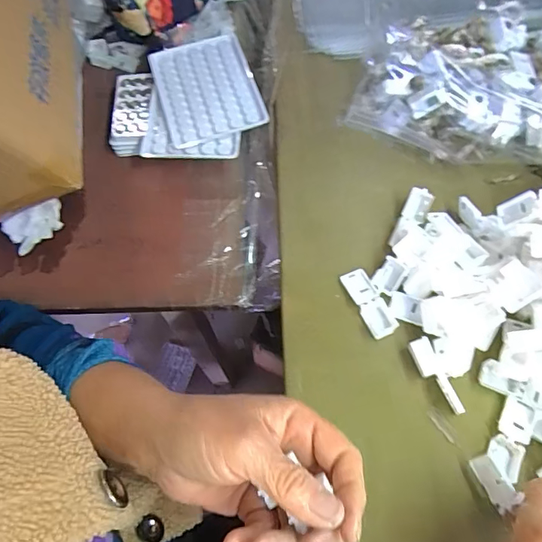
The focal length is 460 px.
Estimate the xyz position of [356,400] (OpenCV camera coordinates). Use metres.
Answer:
(0.060, 0.092, 0.323)

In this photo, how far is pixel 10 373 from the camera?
0.830 ft

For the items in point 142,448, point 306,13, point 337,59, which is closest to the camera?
point 142,448

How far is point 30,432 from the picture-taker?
0.831ft

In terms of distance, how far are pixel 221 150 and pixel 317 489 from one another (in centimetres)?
31.9

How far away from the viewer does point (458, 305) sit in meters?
0.323

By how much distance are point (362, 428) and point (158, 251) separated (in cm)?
23.7

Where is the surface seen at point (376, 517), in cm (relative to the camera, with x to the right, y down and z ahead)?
(6.7, 15.8, 29.4)

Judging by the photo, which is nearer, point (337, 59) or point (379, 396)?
point (379, 396)

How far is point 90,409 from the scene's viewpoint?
0.292 metres

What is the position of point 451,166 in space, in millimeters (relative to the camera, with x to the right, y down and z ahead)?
(155, -90, 394)

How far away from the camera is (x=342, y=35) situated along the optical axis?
18.26 inches

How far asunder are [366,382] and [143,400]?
15.4 cm

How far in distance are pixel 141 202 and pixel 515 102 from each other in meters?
0.344

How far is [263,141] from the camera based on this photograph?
452mm

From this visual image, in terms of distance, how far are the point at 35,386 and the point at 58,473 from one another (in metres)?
0.051

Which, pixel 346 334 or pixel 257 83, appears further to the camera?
pixel 257 83

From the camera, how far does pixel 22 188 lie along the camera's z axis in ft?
1.164

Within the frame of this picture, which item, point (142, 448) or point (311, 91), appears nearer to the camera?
point (142, 448)

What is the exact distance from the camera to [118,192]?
17.94 inches

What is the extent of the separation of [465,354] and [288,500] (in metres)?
0.166

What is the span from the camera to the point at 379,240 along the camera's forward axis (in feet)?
1.214

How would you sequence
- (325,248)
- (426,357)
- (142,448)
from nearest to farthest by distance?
(142,448)
(426,357)
(325,248)
